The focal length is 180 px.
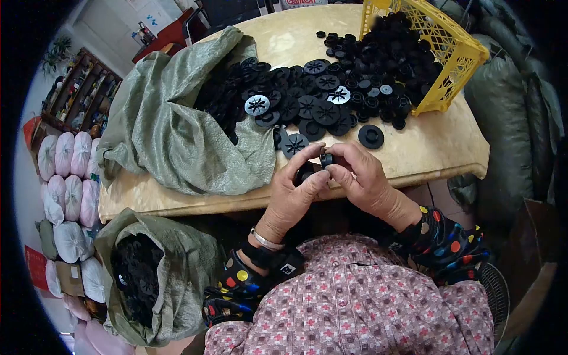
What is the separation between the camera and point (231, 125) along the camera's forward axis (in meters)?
0.383

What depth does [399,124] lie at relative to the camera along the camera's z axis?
0.313 m

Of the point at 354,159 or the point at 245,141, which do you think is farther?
the point at 245,141

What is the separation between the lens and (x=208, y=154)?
322 mm

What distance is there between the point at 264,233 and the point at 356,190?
0.147 meters

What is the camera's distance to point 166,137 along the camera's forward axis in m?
0.386

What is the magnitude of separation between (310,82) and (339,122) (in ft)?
0.369

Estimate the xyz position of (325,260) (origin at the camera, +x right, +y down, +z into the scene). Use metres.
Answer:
(0.058, 0.141, 0.305)

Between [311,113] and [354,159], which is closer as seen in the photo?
[354,159]

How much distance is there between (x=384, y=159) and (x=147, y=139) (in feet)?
1.954

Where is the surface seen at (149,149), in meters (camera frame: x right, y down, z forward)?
(-0.391, -0.091, 0.376)

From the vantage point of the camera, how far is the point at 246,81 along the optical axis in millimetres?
380

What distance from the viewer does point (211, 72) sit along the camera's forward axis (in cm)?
44.6

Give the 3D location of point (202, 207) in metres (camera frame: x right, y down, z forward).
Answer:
(-0.202, 0.056, 0.367)

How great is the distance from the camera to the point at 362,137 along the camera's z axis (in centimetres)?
31.9

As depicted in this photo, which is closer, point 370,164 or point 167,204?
point 370,164

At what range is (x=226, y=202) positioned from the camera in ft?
1.164

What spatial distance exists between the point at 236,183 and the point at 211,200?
0.080 metres

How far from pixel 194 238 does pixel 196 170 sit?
0.179 metres

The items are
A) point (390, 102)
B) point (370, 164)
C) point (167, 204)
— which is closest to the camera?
point (370, 164)

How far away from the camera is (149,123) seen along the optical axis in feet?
1.304

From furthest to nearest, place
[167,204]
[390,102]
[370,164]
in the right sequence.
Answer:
[167,204]
[390,102]
[370,164]

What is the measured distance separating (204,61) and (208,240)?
45.9 centimetres
